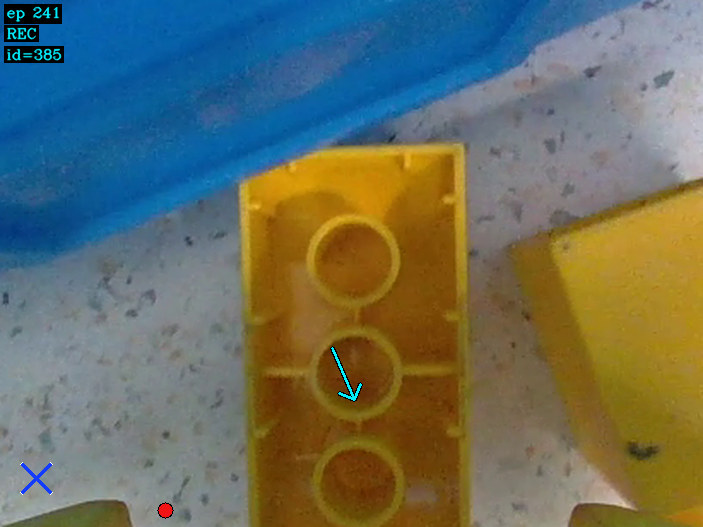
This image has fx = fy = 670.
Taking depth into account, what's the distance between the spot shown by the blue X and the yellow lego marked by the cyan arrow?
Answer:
Around 2.6 inches.
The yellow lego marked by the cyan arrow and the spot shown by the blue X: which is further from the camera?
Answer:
The spot shown by the blue X.
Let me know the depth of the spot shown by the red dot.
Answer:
Around 4.7 inches.
